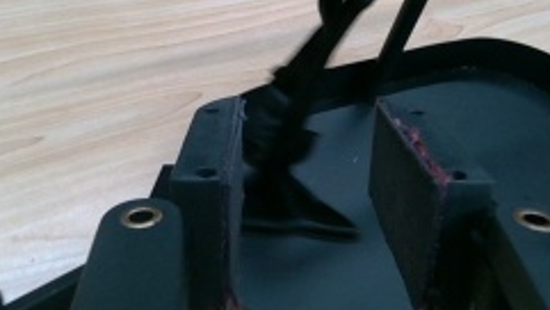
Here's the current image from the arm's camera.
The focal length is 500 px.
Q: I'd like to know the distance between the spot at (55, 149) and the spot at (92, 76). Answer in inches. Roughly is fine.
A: Approximately 2 in.
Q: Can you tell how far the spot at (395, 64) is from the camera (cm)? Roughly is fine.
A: Approximately 30 cm.
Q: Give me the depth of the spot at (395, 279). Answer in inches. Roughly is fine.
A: Approximately 10 in.
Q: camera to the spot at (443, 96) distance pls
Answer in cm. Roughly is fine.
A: Approximately 35 cm.
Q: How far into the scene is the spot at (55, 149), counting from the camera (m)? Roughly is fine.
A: Approximately 0.28 m.
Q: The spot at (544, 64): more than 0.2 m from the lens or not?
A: Yes.
